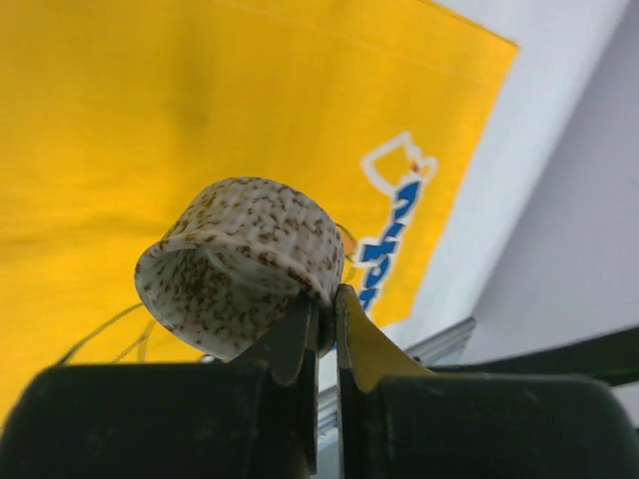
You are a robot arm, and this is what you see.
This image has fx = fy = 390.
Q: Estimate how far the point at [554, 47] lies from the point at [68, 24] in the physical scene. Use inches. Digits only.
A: 20.9
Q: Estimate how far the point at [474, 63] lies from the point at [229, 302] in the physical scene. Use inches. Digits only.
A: 14.3
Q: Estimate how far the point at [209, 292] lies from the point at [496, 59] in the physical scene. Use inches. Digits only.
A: 16.1
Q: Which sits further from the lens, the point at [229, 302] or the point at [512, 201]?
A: point at [512, 201]
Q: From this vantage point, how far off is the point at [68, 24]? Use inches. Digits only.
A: 7.1
